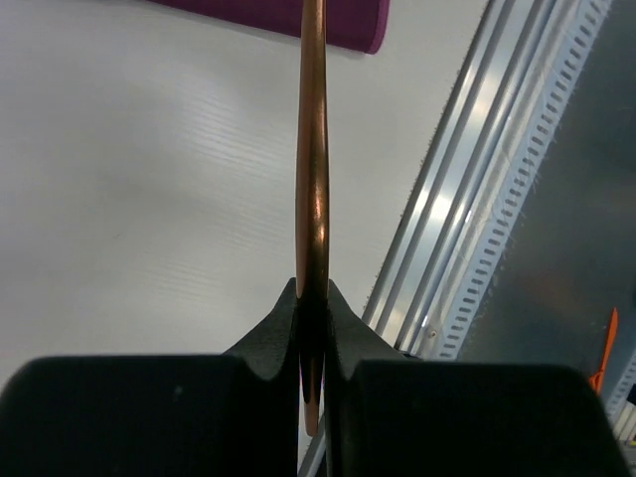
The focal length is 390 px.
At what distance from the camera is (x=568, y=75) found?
383 mm

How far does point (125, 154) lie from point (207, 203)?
6.3 cm

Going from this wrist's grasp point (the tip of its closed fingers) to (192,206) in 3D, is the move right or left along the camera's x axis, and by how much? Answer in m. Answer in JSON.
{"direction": "left", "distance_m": 0.089}

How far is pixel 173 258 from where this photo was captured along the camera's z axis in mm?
291

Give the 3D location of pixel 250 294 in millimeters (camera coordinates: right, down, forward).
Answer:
(-56, 44, 322)

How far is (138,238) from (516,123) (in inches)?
13.87

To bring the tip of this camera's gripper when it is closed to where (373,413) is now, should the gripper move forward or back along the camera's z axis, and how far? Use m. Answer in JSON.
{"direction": "back", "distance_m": 0.117}

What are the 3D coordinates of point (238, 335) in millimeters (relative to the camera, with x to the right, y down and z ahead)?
(-68, 80, 327)

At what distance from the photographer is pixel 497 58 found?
13.67 inches

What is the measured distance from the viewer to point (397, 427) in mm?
30

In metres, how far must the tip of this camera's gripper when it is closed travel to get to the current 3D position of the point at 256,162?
0.170

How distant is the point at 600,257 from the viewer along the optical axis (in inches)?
18.85

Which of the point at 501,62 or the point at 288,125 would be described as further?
the point at 501,62

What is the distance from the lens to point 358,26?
0.271m

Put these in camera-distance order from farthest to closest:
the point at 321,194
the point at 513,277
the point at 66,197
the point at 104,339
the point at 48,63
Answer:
the point at 513,277, the point at 104,339, the point at 66,197, the point at 48,63, the point at 321,194

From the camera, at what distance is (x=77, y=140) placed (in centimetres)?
24.7

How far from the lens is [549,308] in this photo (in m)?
0.468

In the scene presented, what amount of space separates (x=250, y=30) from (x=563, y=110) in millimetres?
323

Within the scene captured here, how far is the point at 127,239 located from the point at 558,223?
1.431 ft

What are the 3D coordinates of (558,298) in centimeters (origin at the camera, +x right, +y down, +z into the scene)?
(29.2, 7.0, 47.0)

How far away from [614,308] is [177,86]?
0.590 meters

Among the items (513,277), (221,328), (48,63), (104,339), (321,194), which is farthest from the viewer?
(513,277)

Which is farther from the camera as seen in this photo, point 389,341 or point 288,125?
point 389,341

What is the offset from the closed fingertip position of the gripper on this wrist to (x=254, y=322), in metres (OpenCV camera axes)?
(-0.051, 0.051, 0.181)

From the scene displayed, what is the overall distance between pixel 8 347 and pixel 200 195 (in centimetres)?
16.7

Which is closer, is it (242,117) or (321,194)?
(321,194)

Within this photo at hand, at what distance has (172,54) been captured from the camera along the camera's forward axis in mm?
254
